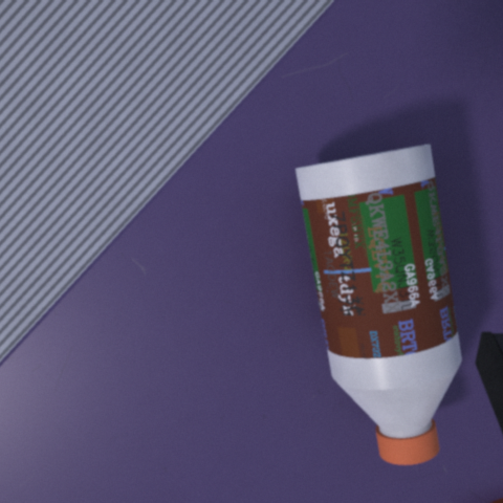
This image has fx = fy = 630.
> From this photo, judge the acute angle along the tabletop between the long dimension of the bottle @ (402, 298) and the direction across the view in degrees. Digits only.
79
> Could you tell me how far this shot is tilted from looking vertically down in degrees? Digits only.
7
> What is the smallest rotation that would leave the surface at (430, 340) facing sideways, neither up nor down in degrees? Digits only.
70
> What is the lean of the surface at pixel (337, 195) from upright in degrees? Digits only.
54
